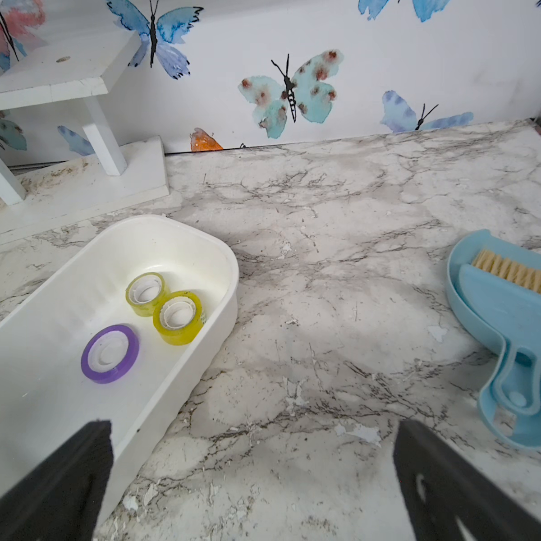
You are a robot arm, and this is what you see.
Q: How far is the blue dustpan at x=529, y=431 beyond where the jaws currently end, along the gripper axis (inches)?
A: Still 2.5 inches.
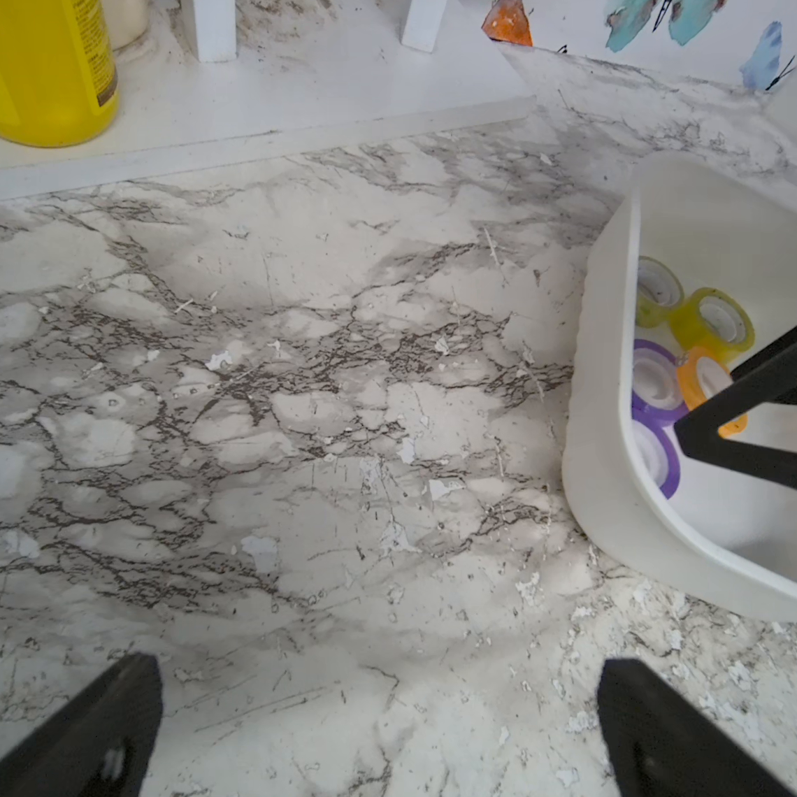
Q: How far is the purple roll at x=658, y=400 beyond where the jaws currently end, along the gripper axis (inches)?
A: Still 7.1 inches.
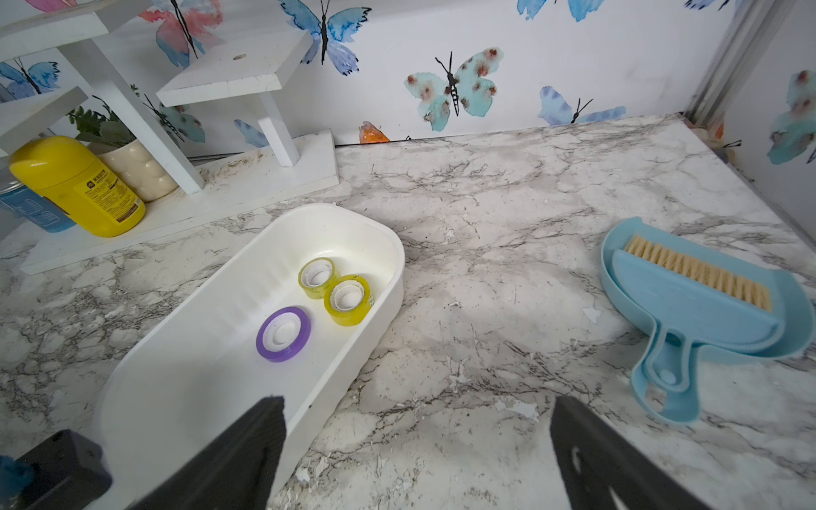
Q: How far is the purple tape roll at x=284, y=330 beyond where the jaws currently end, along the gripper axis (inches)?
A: Still 6.4 inches.
